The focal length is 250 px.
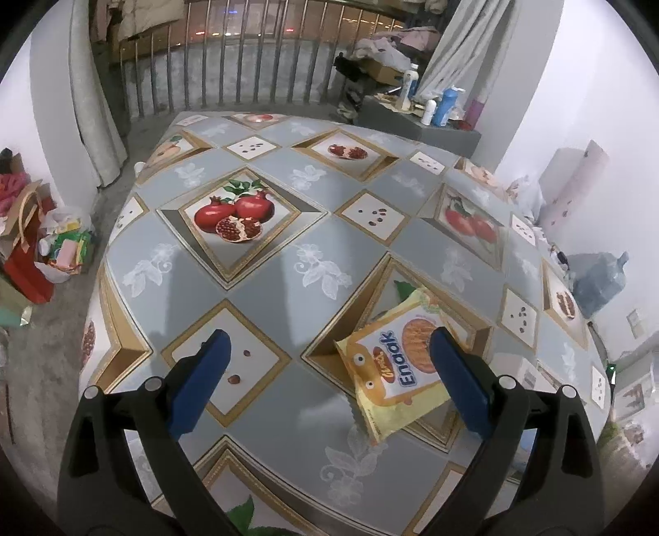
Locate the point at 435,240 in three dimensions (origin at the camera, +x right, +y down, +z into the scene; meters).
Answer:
(0.119, -0.025, 0.271)

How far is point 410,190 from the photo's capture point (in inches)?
12.85

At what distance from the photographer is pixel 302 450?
0.124 meters

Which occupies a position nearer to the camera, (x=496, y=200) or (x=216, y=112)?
(x=496, y=200)

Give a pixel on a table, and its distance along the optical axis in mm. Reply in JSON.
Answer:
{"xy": [264, 289], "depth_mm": 194}

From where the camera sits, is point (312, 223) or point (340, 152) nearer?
point (312, 223)

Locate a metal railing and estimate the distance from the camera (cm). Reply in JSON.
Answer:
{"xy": [247, 83], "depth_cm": 161.3}

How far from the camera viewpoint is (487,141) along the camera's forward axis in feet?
3.571

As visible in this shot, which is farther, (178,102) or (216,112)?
(178,102)

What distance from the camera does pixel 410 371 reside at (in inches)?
6.39

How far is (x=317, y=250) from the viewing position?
23.0 centimetres

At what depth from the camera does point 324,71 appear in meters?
1.706

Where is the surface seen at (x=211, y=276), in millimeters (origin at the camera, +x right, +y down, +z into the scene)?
(-98, 12, 189)

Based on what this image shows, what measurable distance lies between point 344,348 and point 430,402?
0.247 ft

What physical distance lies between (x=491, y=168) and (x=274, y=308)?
1.422 metres

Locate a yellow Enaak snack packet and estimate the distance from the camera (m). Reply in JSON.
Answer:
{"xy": [391, 367], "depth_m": 0.163}

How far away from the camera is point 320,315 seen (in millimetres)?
190

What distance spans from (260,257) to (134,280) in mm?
117

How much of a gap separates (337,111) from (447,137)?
1.230m

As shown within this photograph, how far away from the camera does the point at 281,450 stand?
4.80 inches
